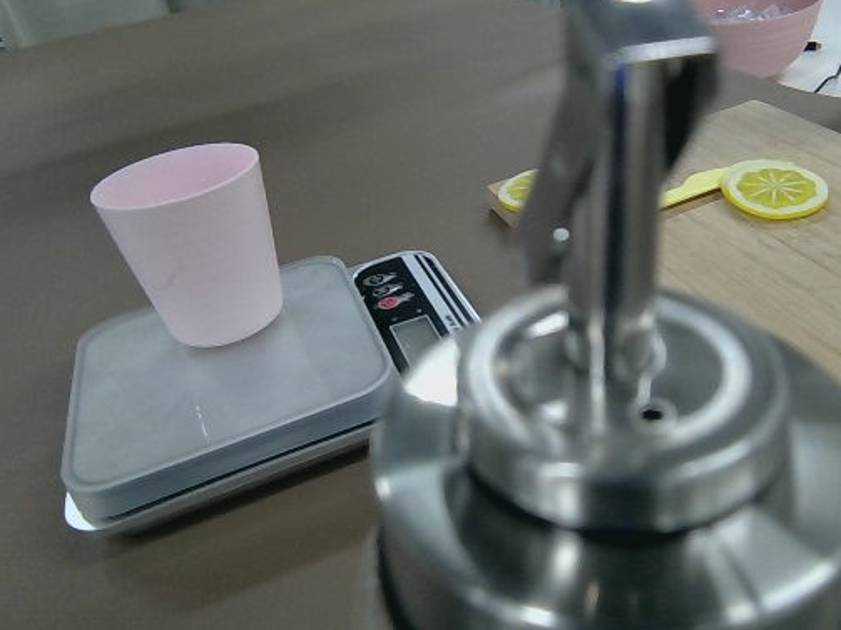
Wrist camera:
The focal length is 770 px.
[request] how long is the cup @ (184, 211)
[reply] 0.102m or so.
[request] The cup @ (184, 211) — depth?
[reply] Looks like 0.335m.
